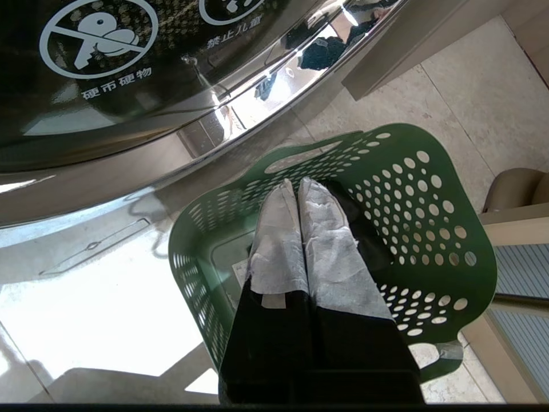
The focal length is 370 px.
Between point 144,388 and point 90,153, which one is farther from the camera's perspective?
point 144,388

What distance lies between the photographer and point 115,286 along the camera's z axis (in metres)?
0.662

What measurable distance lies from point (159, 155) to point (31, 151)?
0.083 metres

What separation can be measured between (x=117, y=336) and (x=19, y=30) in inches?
24.45

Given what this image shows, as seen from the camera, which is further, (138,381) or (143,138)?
(138,381)

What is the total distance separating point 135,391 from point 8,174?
1.848 feet

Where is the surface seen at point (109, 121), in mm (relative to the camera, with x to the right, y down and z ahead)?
(-101, -52, 227)

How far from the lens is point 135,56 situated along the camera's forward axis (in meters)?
0.189

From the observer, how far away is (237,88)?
0.970ft

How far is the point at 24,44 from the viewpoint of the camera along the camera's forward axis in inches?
5.57

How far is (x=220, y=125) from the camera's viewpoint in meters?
0.294

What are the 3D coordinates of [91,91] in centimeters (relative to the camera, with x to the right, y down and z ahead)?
(-9.5, -5.9, 19.1)

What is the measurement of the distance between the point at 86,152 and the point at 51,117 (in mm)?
50

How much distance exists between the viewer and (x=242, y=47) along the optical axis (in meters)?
0.256

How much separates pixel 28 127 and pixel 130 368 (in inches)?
22.78

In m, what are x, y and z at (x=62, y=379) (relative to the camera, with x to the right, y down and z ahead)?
(-0.360, 0.294, 0.622)

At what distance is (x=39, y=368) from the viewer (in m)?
0.616

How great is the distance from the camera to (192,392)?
66.2cm

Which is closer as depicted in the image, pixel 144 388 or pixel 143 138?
pixel 143 138

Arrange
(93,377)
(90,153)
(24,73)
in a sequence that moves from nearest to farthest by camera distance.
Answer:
1. (24,73)
2. (90,153)
3. (93,377)

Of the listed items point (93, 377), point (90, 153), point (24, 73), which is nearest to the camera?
point (24, 73)

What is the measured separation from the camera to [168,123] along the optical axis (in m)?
0.271

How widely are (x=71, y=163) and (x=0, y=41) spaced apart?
0.111m
